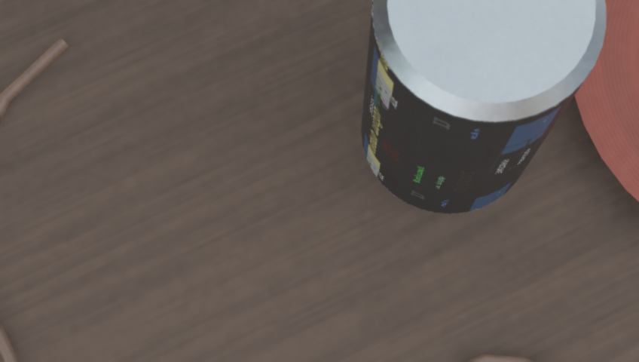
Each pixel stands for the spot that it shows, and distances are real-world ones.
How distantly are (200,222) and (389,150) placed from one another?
0.088 m

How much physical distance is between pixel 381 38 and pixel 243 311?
0.142 metres

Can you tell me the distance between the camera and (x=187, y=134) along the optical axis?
0.414 m

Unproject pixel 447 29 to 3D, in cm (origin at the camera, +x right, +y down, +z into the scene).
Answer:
(3.5, -4.2, 29.3)

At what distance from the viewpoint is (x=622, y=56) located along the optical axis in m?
0.409

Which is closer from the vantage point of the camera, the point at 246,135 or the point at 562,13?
the point at 562,13

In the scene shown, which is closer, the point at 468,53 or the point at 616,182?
the point at 468,53

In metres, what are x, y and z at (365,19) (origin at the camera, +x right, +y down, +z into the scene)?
(0.019, -0.065, 0.425)

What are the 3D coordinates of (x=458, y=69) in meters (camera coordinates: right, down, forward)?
(0.038, -0.031, 0.290)

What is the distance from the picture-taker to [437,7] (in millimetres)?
295

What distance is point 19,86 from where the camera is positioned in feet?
1.363

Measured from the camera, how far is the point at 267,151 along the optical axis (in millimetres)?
412

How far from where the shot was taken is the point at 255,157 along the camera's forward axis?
411 millimetres

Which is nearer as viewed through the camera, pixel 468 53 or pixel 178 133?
pixel 468 53

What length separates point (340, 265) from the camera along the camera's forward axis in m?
0.400

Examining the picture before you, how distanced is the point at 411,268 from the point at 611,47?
115 millimetres

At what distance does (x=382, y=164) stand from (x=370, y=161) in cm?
1.9

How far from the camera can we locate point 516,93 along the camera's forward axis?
0.288 metres

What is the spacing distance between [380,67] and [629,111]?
0.140m

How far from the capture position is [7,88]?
16.33 inches

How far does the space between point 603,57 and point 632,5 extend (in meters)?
0.026
